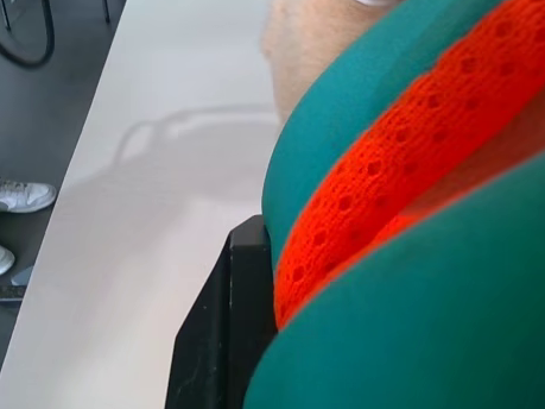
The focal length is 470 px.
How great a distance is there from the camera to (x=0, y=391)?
0.243 metres

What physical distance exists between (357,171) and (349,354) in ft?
0.071

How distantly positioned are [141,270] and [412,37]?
0.885 ft

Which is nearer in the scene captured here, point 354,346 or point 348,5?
point 354,346

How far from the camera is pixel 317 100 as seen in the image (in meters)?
0.066

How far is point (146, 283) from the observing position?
29.5cm

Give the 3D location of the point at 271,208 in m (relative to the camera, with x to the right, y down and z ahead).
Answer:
(0.000, 0.001, 0.074)

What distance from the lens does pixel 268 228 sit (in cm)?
7.5

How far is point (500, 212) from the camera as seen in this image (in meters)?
0.052

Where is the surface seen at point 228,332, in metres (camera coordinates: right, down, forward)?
(-0.006, 0.018, 0.065)

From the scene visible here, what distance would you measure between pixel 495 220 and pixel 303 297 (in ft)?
0.081

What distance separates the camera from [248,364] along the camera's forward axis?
6.2 centimetres

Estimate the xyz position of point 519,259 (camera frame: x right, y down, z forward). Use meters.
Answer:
(0.027, 0.006, 0.053)

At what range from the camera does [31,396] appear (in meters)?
0.247

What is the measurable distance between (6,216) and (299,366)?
1.121 meters

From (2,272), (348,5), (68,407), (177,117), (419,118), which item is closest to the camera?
(419,118)

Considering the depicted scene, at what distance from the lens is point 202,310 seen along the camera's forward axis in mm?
71

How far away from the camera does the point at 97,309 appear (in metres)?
0.283

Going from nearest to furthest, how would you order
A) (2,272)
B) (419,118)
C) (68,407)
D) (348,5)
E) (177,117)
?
1. (419,118)
2. (348,5)
3. (68,407)
4. (177,117)
5. (2,272)

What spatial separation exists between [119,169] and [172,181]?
1.79 inches

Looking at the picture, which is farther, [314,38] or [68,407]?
[68,407]

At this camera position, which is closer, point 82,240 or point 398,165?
point 398,165

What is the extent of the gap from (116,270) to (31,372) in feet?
0.248
